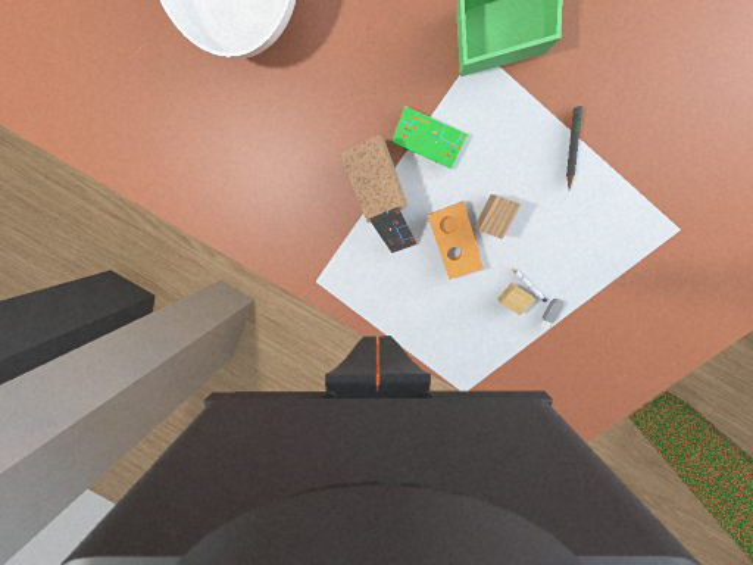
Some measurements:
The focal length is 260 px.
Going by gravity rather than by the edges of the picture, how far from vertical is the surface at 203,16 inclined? 49°
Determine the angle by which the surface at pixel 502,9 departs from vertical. 90°
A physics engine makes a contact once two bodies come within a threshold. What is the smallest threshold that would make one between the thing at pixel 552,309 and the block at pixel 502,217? 15.1 centimetres
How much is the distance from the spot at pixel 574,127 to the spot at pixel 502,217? 14.5 centimetres
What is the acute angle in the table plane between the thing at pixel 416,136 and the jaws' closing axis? 23°
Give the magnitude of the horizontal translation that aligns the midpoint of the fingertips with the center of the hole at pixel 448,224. 6.5 centimetres
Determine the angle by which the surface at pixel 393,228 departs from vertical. 49°
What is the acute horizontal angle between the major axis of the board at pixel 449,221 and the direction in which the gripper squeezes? 68°
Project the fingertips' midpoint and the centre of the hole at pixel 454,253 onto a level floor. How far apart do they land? 7.9 centimetres
